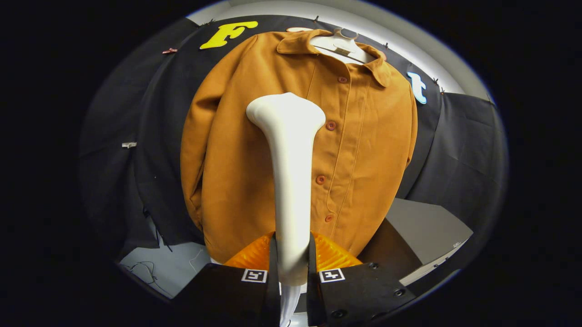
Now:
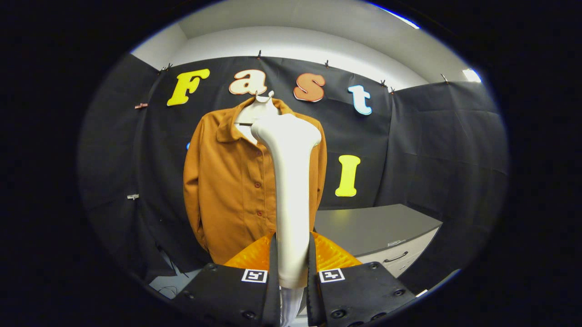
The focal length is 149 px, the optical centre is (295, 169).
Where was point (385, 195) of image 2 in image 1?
[420, 192]
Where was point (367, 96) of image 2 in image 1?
[423, 86]
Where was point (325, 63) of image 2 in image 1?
[385, 45]
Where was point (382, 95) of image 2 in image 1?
[434, 91]
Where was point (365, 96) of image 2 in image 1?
[421, 86]
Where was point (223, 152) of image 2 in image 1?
[281, 65]
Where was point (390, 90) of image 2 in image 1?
[441, 89]
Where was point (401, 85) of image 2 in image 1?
[450, 89]
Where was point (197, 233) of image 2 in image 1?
[190, 201]
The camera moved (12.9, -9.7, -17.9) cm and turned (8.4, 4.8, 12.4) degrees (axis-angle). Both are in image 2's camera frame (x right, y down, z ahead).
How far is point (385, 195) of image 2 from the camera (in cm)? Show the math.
Same point in image 1: (420, 192)
Lens distortion: too large to triangulate
Depth ≈ 96.1 cm
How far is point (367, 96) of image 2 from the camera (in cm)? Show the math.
Same point in image 1: (423, 86)
Lens distortion: too large to triangulate
Depth ≈ 87.5 cm
